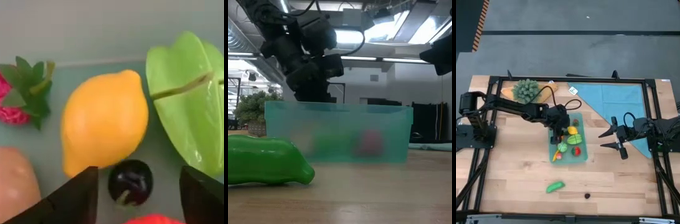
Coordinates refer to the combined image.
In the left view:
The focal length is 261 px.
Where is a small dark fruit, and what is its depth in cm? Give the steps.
Location: (131, 182)
Endpoints: (107, 183), (152, 183)
Span in pixels = 152 - 107 = 45 px
True span ~ 2.5 cm
Depth = focal length * true span / span in pixels = 261 * 2.5 / 45 = 14.5 cm
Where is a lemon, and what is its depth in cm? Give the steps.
Location: (103, 122)
Endpoints: (61, 132), (148, 109)
Span in pixels = sqrt((148 - 61)**2 + (132 - 109)**2) = 90 px
True span ~ 4.5 cm
Depth = focal length * true span / span in pixels = 261 * 4.5 / 90 = 13.1 cm
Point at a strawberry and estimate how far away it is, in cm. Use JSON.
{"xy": [14, 94], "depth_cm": 13.2}
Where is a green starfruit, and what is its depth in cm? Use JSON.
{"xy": [195, 98], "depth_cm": 12.9}
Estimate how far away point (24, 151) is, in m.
0.154
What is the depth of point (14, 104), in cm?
13.3
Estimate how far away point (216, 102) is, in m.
0.129
